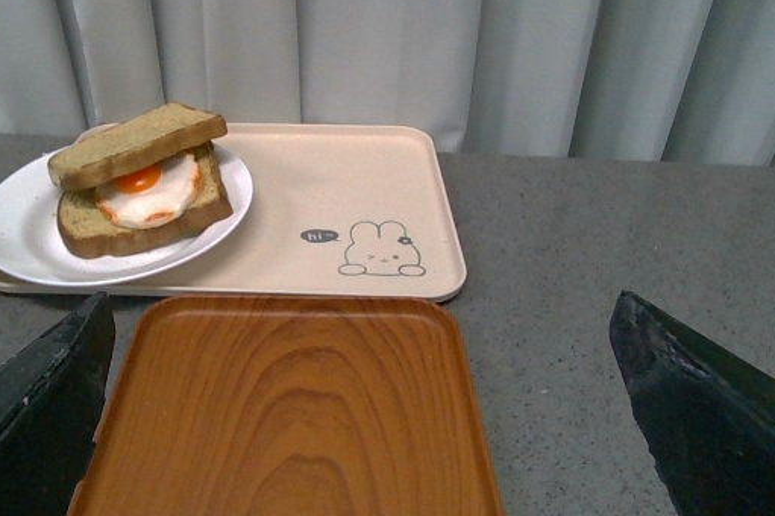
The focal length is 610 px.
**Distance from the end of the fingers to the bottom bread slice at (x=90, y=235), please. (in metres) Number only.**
0.411

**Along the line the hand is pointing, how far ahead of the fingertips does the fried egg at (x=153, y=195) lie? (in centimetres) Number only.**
34.4

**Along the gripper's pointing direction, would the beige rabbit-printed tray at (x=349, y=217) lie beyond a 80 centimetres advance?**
No.

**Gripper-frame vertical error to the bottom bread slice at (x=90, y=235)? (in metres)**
0.211 down

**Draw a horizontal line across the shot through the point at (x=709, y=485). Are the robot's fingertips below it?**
No.

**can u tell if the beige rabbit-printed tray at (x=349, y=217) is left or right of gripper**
right

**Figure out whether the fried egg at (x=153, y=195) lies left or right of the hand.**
left

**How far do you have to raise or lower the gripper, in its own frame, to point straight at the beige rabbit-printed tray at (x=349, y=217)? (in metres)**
0.236 down

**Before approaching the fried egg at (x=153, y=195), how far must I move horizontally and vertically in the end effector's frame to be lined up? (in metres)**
0.130 left, 0.196 down

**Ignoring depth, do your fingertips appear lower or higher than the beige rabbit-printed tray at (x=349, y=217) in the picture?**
Lower.

